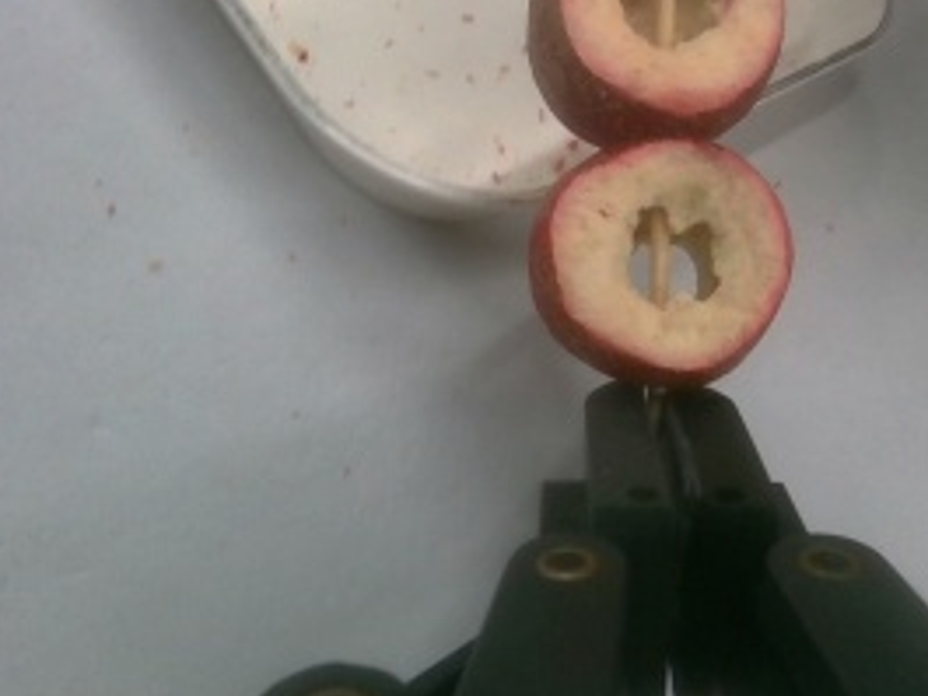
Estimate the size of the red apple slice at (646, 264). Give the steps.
Actual size ≈ 3.0 cm
Edge pixels: (530, 264), (789, 264)
Size in the image = 789 − 530 = 259 px
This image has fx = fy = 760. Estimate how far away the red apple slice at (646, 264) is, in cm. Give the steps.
Depth = focal length × actual size ÷ size in the image = 760 × 3.0 ÷ 259 = 8.8 cm
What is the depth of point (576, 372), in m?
0.128
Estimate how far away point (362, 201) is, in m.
0.119
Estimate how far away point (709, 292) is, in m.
0.089
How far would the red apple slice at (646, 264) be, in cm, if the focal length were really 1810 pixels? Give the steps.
Depth = focal length × actual size ÷ size in the image = 1810 × 3.0 ÷ 259 = 21.0 cm
